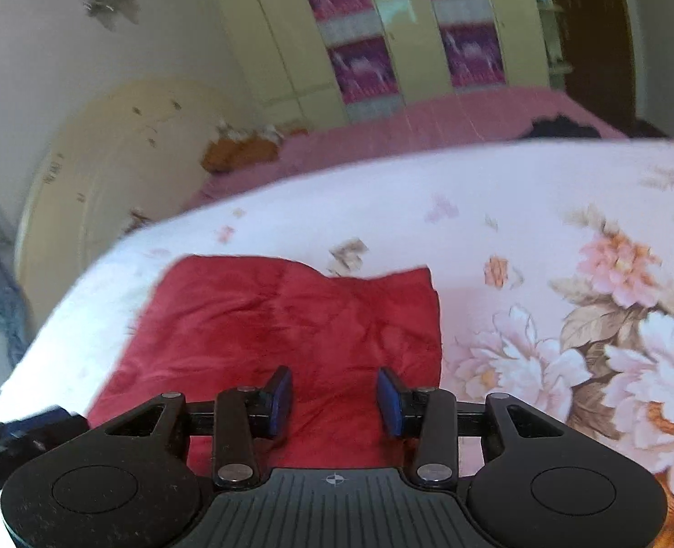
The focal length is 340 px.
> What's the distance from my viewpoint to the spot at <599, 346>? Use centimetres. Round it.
around 16 centimetres
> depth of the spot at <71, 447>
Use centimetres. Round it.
around 5 centimetres
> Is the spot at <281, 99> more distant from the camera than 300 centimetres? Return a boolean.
false
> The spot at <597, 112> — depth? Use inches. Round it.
around 79 inches
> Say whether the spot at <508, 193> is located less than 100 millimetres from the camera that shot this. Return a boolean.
false
